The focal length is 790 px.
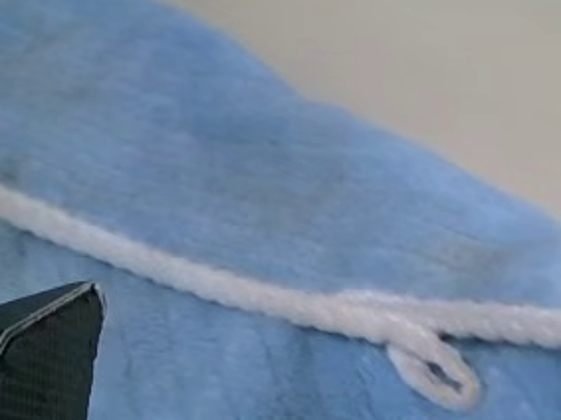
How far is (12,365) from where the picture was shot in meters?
0.073

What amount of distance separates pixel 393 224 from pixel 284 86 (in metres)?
0.091

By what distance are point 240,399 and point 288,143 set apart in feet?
0.328

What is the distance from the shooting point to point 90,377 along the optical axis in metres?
0.094

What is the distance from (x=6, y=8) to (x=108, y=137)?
0.112 metres

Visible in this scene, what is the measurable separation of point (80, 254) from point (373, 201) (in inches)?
3.55

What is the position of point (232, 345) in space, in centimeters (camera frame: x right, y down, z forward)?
(-1.2, 3.6, 20.4)

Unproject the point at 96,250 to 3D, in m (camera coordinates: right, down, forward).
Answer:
(-0.055, 0.012, 0.235)

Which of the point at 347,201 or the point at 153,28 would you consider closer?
the point at 347,201

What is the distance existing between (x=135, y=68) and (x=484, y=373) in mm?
182

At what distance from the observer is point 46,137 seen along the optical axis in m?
0.278

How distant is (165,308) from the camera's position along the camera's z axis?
217 mm

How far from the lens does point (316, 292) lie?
0.690 ft

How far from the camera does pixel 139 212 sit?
0.243 m

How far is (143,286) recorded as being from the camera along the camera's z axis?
0.225 m

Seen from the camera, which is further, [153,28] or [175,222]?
[153,28]

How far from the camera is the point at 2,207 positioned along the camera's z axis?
10.00 inches

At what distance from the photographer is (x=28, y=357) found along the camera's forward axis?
0.077m

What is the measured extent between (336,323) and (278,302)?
0.017 m

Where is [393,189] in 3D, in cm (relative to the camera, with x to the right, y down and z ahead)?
(3.5, -0.6, 24.2)
